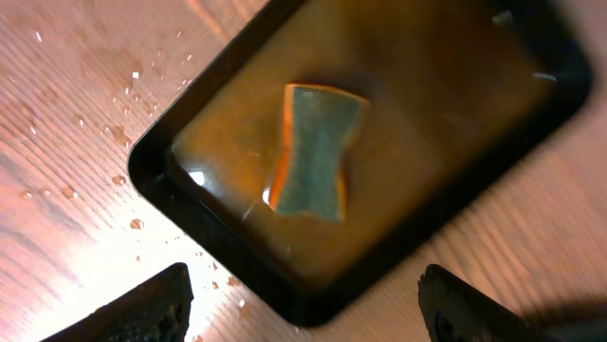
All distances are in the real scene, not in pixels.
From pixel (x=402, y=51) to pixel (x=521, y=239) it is 188mm.
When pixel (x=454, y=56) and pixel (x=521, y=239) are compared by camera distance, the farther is pixel (x=521, y=239).
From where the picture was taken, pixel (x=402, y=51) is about 221mm away.
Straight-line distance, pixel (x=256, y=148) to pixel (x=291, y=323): 135mm.
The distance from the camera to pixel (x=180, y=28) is 216mm.
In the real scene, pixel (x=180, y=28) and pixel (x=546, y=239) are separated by 338mm, point to point.
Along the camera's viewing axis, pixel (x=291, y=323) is 233mm out.
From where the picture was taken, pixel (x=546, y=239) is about 261mm away.
